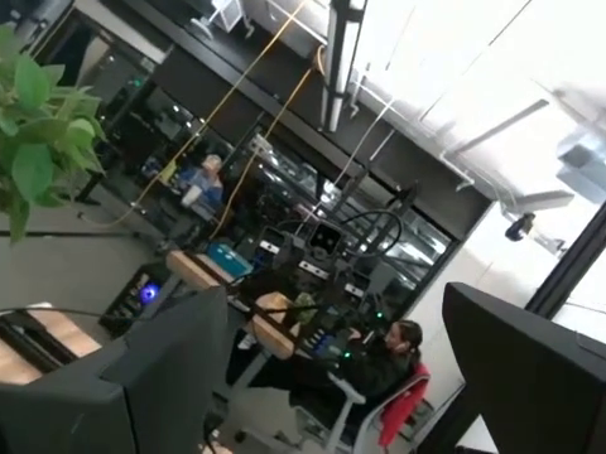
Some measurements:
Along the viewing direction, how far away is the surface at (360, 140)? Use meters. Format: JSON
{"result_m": 4.64}
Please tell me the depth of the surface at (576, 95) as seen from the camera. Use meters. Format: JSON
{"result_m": 2.79}
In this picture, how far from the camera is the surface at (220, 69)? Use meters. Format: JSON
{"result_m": 4.47}
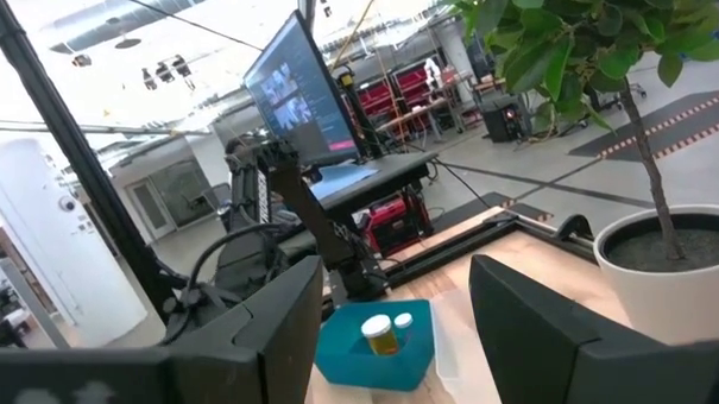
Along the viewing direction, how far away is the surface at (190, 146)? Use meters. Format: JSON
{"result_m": 4.96}
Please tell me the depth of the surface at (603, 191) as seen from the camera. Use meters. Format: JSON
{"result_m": 2.99}
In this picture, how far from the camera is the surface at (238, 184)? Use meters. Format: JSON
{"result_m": 0.51}
